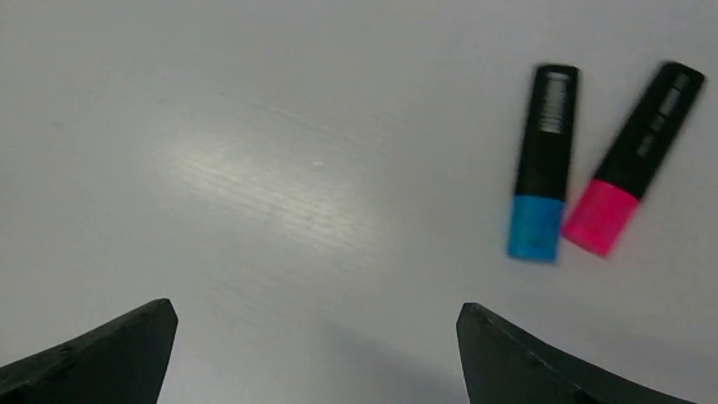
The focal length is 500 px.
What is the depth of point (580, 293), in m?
0.27
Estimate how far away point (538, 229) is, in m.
0.26
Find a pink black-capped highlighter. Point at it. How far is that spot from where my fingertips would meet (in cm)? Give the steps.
Where the fingertips would meet: at (313, 313), depth ~ 14.9 cm
Pink black-capped highlighter: at (623, 176), depth ~ 25.3 cm
Forward = object depth - fingertip depth = 25.3 - 14.9 = 10.4 cm
Right of the fingertips ~ 15.5 cm
Down from the fingertips ~ -5.7 cm
Straight-line distance = sqrt(forward**2 + right**2 + down**2) = sqrt(10.4**2 + 15.5**2 + (-5.7)**2) = 19.5 cm
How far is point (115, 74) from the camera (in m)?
0.32
